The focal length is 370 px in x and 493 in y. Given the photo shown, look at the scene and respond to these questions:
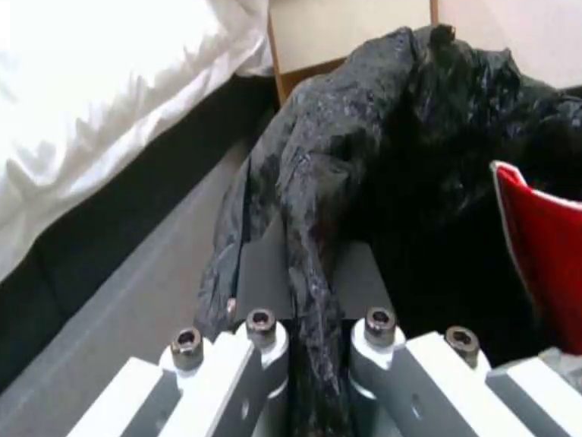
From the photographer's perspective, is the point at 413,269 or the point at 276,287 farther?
the point at 413,269

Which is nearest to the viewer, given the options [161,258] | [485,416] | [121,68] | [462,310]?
[485,416]

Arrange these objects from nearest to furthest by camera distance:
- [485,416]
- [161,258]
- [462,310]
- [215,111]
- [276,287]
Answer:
[485,416] < [276,287] < [462,310] < [161,258] < [215,111]

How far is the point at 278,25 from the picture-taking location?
0.931m

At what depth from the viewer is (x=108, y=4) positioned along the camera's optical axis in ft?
1.663

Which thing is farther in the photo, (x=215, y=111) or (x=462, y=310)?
(x=215, y=111)

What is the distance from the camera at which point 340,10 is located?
2.880ft

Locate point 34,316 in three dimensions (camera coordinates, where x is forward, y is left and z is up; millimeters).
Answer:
(425, 311, -89)

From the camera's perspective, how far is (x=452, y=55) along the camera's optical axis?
160 mm

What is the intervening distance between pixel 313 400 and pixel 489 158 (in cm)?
13.6

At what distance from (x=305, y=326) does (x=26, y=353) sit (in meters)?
0.462

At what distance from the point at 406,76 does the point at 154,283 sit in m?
0.541

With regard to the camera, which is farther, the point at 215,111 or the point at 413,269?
the point at 215,111

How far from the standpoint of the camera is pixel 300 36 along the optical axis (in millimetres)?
925

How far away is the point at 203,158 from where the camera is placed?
2.596 ft

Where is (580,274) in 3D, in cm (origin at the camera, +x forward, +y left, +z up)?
(14.7, -10.9, -1.6)

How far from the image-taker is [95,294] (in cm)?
51.4

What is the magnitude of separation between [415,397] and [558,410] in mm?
25

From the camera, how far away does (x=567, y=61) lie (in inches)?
42.13

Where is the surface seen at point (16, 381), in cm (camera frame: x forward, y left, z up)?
(40.2, 31.7, -14.1)

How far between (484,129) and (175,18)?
0.580m

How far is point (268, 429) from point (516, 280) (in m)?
0.151

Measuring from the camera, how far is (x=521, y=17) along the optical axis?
3.496ft
